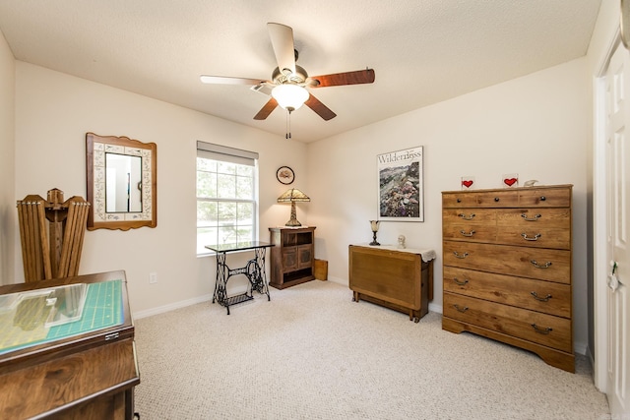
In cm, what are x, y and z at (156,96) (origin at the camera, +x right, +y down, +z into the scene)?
(-181, -129, 287)

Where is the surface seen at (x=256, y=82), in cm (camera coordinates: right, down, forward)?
(-45, -98, 192)

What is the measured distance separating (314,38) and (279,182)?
2553mm

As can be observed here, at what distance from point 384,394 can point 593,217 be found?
1967 millimetres

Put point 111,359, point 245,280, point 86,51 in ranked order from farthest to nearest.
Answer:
point 245,280 → point 86,51 → point 111,359

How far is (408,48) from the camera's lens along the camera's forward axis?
6.64 feet

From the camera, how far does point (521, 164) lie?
243 cm

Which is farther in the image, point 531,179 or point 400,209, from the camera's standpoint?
point 400,209

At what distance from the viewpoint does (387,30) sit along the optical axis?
1820 mm

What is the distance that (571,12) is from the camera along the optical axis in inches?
65.1

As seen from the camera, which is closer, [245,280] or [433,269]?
[433,269]

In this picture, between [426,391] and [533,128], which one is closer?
[426,391]

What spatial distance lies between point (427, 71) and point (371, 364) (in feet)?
8.53

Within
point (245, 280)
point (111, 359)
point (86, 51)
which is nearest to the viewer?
point (111, 359)

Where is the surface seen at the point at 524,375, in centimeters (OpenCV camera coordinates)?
(153, 121, 183)

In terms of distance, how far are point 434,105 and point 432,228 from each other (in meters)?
1.48

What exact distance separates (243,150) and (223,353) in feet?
8.81

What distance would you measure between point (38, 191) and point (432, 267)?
13.4 feet

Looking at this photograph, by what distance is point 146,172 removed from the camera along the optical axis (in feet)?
9.37

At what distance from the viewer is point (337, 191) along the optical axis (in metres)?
4.18

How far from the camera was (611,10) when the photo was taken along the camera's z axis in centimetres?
141

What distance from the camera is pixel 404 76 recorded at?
2418 mm

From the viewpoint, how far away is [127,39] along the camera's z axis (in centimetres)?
192
